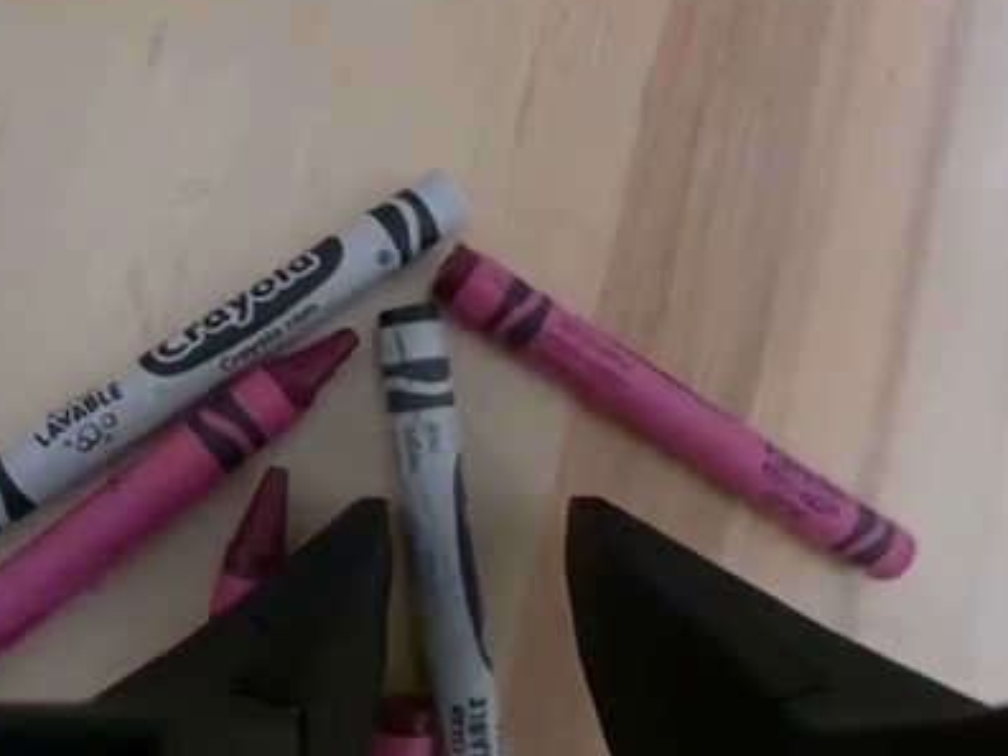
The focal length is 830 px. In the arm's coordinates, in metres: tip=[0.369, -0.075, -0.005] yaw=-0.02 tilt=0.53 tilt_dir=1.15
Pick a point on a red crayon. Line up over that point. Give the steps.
Red crayon: pixel (490, 296)
Where the gripper would land: (484, 528)
Offset right in the image ≈ -0.002 m
Offset up in the image ≈ 0.030 m
Image right, in the arm's axes = (cos(yaw), sin(yaw)) = (cos(-0.02), sin(-0.02)) = (1.000, -0.020)
Image up, in the arm's axes = (-sin(yaw), cos(yaw)) = (0.020, 1.000)
Move = offset right * image right + offset up * image up = -0.002 * (1.000, -0.020) + 0.030 * (0.020, 1.000) = (-0.001, 0.030) m
New position = tip + move = (0.369, -0.075) + (-0.001, 0.030) = (0.368, -0.045) m
Distance to move = sqrt((-0.001)^2 + 0.030^2) = 0.030 m
Lined up before moving (within 0.02 m)? 0.030 >= 0.02, so no
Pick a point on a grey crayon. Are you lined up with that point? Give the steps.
Grey crayon: pixel (227, 342)
Where the gripper would land: (484, 528)
Offset right in the image ≈ -0.034 m
Offset up in the image ≈ 0.022 m
Image right, in the arm's axes = (cos(yaw), sin(yaw)) = (cos(-0.02), sin(-0.02)) = (1.000, -0.020)
Image up, in the arm's axes = (-sin(yaw), cos(yaw)) = (0.020, 1.000)
Move = offset right * image right + offset up * image up = -0.034 * (1.000, -0.020) + 0.022 * (0.020, 1.000) = (-0.034, 0.023) m
New position = tip + move = (0.369, -0.075) + (-0.034, 0.023) = (0.335, -0.052) m
Distance to move = sqrt((-0.034)^2 + 0.023^2) = 0.041 m
Lined up (within 0.02 m)? 0.041 >= 0.02, so no
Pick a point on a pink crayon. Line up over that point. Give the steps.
Pink crayon: pixel (250, 411)
Where the gripper would land: (484, 528)
Offset right in the image ≈ -0.031 m
Offset up in the image ≈ 0.014 m
Image right, in the arm's axes = (cos(yaw), sin(yaw)) = (cos(-0.02), sin(-0.02)) = (1.000, -0.020)
Image up, in the arm's axes = (-sin(yaw), cos(yaw)) = (0.020, 1.000)
Move = offset right * image right + offset up * image up = -0.031 * (1.000, -0.020) + 0.014 * (0.020, 1.000) = (-0.031, 0.015) m
New position = tip + move = (0.369, -0.075) + (-0.031, 0.015) = (0.338, -0.060) m
Distance to move = sqrt((-0.031)^2 + 0.015^2) = 0.034 m
Lined up before moving (within 0.02 m)? 0.034 >= 0.02, so no
